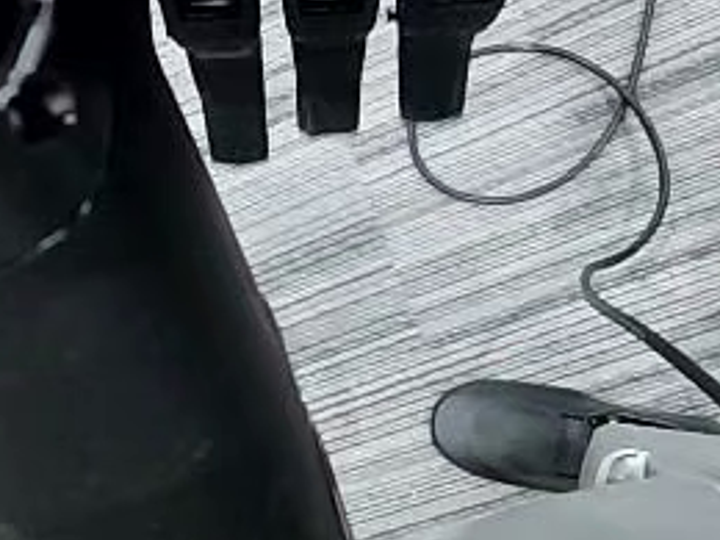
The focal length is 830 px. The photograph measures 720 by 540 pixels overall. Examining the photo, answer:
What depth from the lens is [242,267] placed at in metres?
0.084

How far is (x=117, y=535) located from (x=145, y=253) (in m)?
0.030

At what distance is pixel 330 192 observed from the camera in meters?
0.677

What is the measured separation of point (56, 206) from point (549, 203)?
611 mm

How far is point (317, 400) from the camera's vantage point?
0.673 meters

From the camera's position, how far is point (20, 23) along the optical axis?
0.054 metres

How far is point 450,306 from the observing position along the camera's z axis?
65.6cm

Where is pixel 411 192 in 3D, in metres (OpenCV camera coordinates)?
(0.038, -0.062, 0.665)

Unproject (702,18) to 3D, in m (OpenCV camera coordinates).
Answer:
(0.245, -0.186, 0.643)

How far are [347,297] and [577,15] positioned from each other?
0.912ft

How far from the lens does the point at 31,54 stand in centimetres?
5.5

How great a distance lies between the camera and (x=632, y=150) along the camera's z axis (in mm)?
642

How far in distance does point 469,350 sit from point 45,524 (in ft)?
1.921

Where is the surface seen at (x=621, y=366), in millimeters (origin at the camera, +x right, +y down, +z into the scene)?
(179, 65, 634)

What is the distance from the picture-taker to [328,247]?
67.6 centimetres

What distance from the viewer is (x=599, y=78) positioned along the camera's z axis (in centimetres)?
65.0
